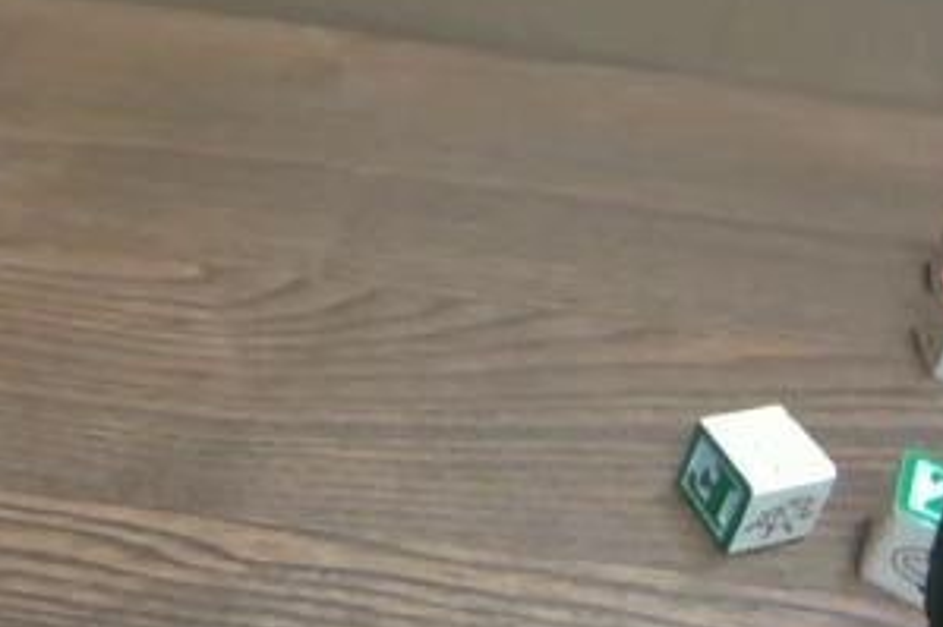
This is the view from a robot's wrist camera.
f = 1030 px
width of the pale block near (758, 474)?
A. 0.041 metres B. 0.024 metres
A.

